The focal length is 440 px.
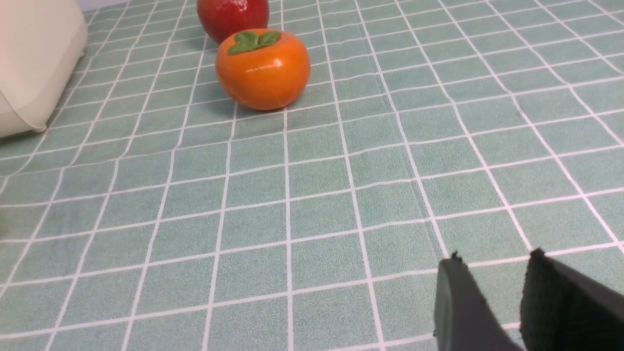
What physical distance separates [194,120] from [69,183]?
4.68 inches

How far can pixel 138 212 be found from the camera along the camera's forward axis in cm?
33.8

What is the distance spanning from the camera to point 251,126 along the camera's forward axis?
1.316 feet

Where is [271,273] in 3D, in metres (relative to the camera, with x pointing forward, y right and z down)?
(0.278, -0.031, 0.057)

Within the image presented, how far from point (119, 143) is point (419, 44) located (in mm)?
315

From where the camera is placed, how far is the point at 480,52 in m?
0.434

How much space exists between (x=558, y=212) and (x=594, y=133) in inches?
3.49

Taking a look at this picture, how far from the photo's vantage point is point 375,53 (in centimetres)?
46.5

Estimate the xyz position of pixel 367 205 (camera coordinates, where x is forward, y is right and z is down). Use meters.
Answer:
(0.308, 0.032, 0.015)

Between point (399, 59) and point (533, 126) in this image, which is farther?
point (399, 59)

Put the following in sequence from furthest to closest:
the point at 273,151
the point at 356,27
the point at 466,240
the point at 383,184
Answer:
1. the point at 356,27
2. the point at 273,151
3. the point at 383,184
4. the point at 466,240

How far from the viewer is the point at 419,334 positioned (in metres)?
0.234

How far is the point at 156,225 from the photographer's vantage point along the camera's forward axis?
0.325m

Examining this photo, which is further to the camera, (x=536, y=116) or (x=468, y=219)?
(x=536, y=116)

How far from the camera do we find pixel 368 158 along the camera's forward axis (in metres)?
0.345

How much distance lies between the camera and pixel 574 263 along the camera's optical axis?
24.9 centimetres

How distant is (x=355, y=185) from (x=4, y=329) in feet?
0.808

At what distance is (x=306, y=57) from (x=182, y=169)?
146 mm

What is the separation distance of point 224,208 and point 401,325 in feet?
0.515

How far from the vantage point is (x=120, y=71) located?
52.5cm

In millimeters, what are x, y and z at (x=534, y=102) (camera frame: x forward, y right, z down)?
(363, 174, -67)

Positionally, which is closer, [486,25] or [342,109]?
[342,109]

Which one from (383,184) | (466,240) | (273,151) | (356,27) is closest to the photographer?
(466,240)
